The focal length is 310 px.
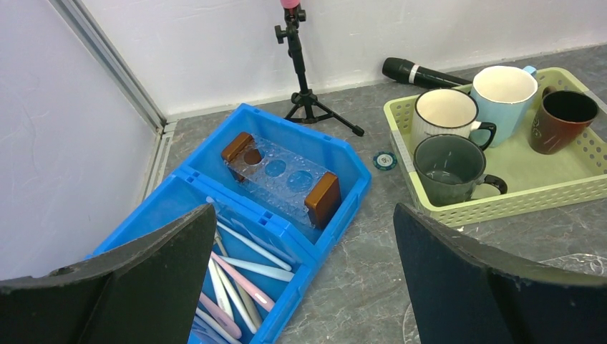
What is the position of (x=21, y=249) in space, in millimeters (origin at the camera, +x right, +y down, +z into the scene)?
(-369, 98, 395)

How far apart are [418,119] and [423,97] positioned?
0.138 feet

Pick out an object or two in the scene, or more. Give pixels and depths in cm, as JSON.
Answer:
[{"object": "blue bin", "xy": [347, 168], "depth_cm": 45.7}, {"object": "toothbrushes", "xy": [245, 283], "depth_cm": 42.8}]

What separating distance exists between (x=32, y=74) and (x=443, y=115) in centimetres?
59.9

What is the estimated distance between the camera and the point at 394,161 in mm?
531

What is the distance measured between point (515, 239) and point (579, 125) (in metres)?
0.18

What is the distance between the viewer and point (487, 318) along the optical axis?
0.07 m

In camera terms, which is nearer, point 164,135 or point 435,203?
point 435,203

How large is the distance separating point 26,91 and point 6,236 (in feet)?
0.66

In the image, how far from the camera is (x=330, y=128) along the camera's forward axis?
603 mm

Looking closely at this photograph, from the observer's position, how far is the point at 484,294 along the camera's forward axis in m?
0.07

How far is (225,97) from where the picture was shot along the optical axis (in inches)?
27.65

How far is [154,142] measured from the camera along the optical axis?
0.71m

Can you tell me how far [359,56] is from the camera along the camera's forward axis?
0.64 m

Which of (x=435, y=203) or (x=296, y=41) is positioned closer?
(x=435, y=203)

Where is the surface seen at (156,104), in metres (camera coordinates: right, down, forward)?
(-0.348, -0.157, 0.704)

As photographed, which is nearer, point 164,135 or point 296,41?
point 296,41

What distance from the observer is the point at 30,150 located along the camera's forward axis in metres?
0.42
